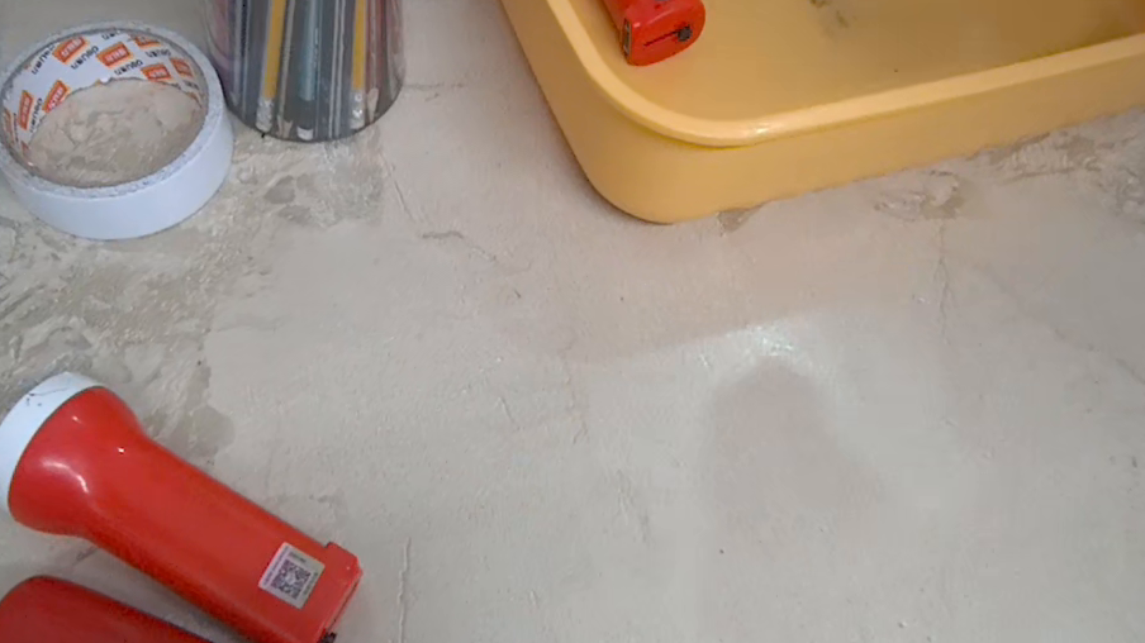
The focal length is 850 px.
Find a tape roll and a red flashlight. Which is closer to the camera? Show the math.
Tape roll: at (101, 53), depth ≈ 36.7 cm
Red flashlight: at (76, 475), depth ≈ 26.3 cm
Compare the depths: 26.3 < 36.7
Answer: red flashlight
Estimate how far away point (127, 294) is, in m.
0.333
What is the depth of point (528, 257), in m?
0.356
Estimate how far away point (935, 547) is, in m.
0.318
